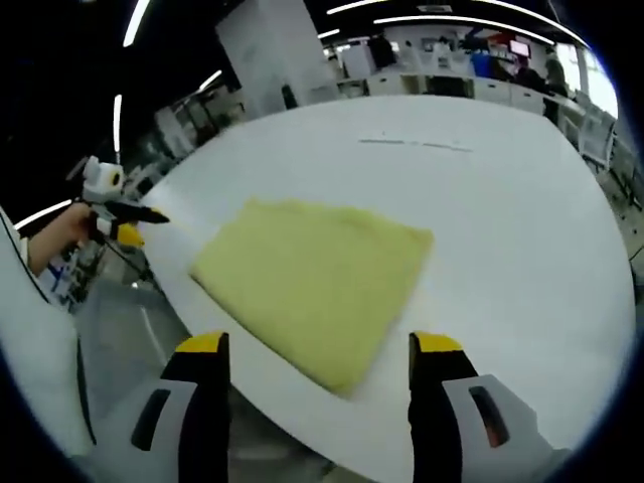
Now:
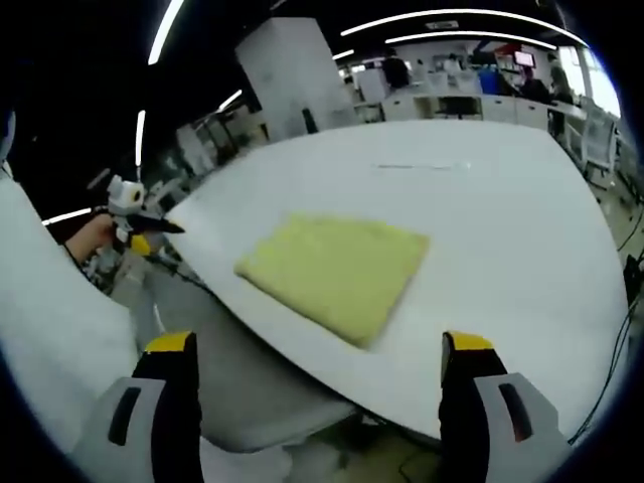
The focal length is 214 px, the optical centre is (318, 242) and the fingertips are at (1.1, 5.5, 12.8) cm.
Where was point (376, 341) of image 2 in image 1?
[360, 386]
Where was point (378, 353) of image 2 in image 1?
[364, 403]
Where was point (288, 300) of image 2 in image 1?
[245, 319]
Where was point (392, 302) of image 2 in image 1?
[384, 331]
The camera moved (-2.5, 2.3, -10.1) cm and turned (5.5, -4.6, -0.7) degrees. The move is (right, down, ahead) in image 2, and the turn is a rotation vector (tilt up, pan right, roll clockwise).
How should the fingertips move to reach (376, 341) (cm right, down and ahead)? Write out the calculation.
Match in image 1: (360, 386)
Lens distortion: too large to triangulate
Estimated depth ~ 25.0 cm
Right of the camera ~ 7.5 cm
Down from the camera ~ 12.9 cm
From the fingertips = (right, down, depth) - fingertips = (7.5, 12.9, 25.0) - (1.1, 5.5, 12.8) = (6.4, 7.4, 12.2) cm
Between the fingers? no
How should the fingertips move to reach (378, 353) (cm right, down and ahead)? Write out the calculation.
Match in image 1: (364, 403)
Lens distortion: too large to triangulate
Estimated depth ~ 23.6 cm
Right of the camera ~ 7.6 cm
Down from the camera ~ 14.1 cm
From the fingertips = (right, down, depth) - fingertips = (7.6, 14.1, 23.6) - (1.1, 5.5, 12.8) = (6.5, 8.6, 10.8) cm
Between the fingers? no
